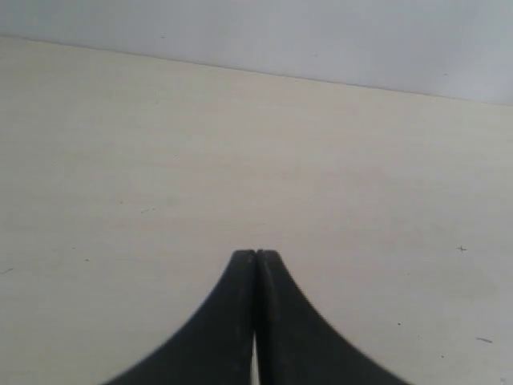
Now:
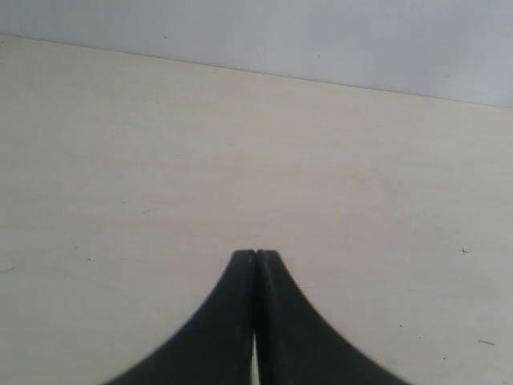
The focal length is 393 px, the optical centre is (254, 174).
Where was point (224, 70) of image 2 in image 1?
[222, 70]
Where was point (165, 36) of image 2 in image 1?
[163, 36]
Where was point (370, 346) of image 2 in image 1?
[368, 344]
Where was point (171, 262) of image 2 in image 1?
[170, 262]
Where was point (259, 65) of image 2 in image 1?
[257, 64]
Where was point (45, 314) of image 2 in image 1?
[44, 314]
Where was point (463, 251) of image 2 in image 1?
[461, 249]
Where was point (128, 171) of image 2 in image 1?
[127, 171]
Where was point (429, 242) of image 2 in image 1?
[427, 241]
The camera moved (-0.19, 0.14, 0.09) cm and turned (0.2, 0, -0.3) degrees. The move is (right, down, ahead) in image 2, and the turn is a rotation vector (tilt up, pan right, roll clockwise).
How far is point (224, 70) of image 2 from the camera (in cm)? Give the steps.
In image 1: (222, 70)
Lens distortion: small
Without the rotation = (222, 70) rotated by (-0.2, 0, 0.3) degrees = (223, 71)
Parallax in x = 223 - 224 = -1 px, too small to triangulate
Estimated depth ≈ 65.3 cm
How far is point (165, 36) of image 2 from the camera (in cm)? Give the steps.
In image 1: (163, 36)
Lens distortion: small
Without the rotation = (163, 36) rotated by (-0.2, 0, 0.3) degrees = (164, 37)
Parallax in x = 164 - 165 = -1 px, too small to triangulate
Estimated depth ≈ 62.8 cm
